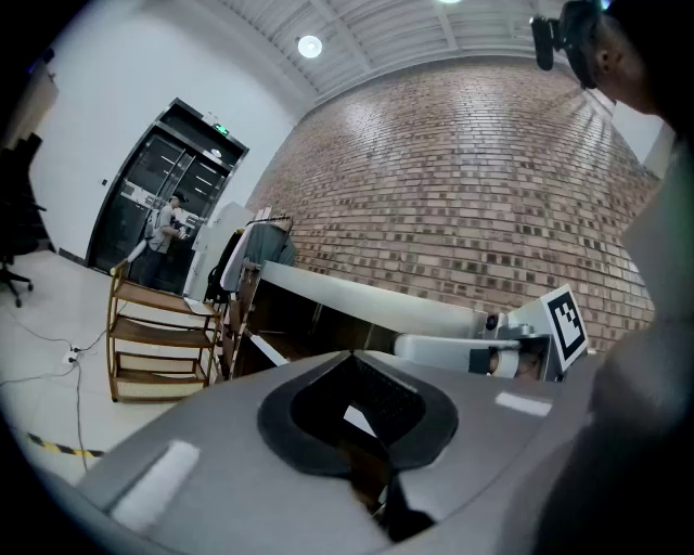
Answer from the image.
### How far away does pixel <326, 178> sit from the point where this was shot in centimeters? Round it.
155

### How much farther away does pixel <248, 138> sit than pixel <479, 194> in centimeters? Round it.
181

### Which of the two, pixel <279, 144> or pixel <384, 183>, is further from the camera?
pixel <279, 144>

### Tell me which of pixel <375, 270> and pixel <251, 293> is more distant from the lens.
pixel <375, 270>

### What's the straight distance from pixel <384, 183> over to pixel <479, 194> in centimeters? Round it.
66

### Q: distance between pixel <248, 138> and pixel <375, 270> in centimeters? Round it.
400

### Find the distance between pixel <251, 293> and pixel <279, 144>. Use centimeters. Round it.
419

